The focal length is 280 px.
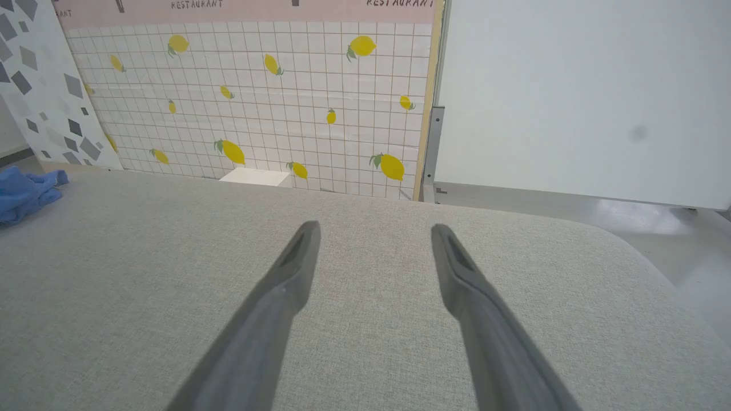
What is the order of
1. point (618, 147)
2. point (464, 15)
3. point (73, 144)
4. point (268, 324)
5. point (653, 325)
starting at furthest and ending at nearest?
1. point (73, 144)
2. point (618, 147)
3. point (464, 15)
4. point (653, 325)
5. point (268, 324)

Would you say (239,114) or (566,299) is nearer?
(566,299)

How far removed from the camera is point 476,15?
80.6 centimetres

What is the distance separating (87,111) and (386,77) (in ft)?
3.85

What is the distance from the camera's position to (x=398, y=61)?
775 mm

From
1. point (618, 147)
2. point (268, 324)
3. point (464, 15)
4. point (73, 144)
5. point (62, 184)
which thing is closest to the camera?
point (268, 324)

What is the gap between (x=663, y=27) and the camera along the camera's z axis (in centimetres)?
73.1

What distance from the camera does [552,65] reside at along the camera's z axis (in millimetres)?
835

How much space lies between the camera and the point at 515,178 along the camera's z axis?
1.03 meters

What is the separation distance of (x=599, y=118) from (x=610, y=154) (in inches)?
5.57

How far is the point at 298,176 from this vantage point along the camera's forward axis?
3.376ft

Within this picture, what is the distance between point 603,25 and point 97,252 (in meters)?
1.22

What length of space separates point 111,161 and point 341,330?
145.4 cm

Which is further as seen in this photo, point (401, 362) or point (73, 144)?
point (73, 144)

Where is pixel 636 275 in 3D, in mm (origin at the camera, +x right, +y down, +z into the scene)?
(311, 84, 312)

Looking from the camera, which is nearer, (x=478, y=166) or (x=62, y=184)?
(x=62, y=184)

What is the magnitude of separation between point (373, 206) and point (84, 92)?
1289mm

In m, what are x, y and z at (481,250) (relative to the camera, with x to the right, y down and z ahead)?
(0.140, 0.058, 0.341)

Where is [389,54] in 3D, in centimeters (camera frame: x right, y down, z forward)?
(6.5, -40.6, 76.9)

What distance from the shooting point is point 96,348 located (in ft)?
0.74

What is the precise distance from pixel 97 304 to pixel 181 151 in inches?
38.51

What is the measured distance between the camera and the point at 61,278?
0.947 ft

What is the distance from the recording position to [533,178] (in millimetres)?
1023
